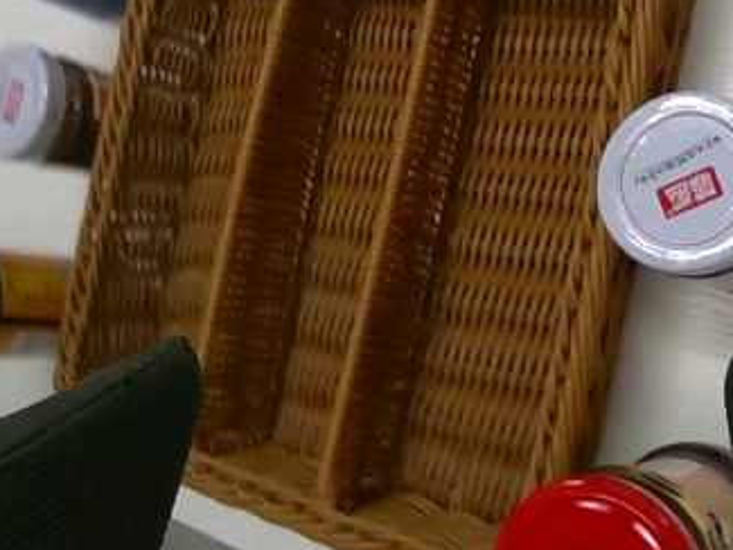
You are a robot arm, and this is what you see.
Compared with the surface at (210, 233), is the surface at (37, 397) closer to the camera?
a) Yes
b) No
b
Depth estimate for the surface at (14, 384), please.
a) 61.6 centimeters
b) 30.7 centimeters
a
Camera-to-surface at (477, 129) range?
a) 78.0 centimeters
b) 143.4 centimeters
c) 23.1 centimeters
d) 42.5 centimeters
d
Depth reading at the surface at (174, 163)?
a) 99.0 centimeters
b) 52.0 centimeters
b
